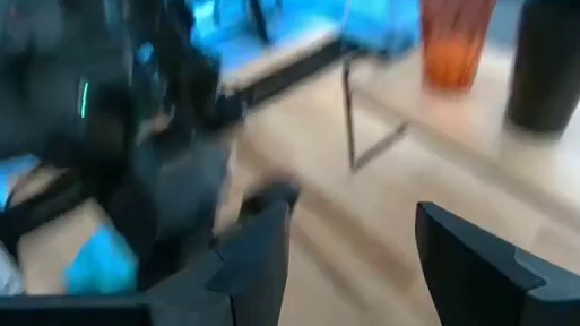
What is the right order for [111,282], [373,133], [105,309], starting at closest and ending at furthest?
1. [105,309]
2. [111,282]
3. [373,133]

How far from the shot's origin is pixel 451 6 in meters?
0.355

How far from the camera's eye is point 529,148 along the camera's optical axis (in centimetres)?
34.5

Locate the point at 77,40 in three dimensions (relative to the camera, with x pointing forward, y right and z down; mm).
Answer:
(192, -106, -61)

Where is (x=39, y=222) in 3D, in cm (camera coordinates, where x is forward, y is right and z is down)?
(63.5, -40.6, 9.6)

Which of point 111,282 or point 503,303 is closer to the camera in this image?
point 503,303

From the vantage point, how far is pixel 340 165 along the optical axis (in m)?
0.595

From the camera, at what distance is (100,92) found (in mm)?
194

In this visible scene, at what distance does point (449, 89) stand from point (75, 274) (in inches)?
21.79

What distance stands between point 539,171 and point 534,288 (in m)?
0.329

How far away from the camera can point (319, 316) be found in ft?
1.410

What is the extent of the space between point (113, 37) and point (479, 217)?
0.458m

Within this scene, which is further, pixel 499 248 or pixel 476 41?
pixel 476 41

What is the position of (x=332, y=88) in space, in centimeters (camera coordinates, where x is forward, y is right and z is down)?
(75.4, 9.0, -15.3)

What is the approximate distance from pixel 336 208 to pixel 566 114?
1.010 feet

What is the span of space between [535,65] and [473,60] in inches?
4.00

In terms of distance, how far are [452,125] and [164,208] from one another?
30.9 cm

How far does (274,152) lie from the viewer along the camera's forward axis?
65.3 centimetres

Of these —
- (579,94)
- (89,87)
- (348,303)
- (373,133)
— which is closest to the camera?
(89,87)

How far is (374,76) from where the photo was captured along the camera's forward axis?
0.491 meters

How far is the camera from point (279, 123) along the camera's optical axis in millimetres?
708

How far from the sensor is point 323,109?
713mm

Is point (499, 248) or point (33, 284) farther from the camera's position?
point (33, 284)
